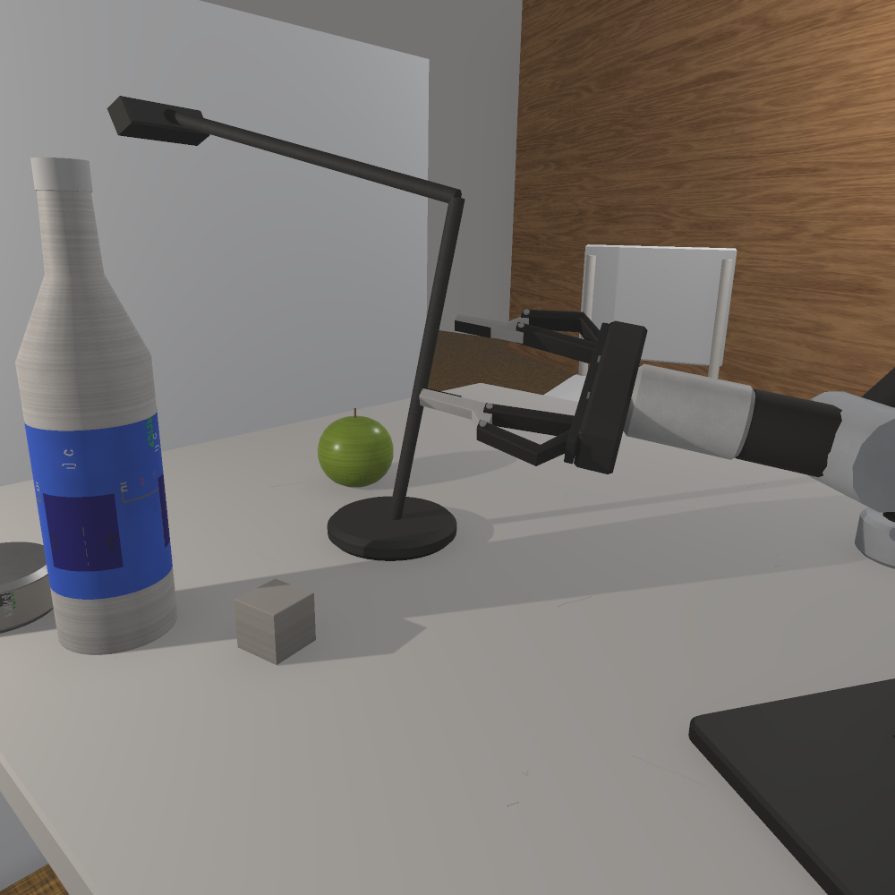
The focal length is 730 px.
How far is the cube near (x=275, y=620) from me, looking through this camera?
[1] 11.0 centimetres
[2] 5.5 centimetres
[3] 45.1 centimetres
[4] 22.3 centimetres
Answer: 3
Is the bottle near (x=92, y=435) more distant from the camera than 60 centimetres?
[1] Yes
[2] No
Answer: 2
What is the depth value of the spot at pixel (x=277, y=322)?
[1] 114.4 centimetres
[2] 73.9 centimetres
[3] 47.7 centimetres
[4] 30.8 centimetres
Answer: 1
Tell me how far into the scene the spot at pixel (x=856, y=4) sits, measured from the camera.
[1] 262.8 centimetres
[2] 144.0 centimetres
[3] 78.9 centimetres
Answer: 1
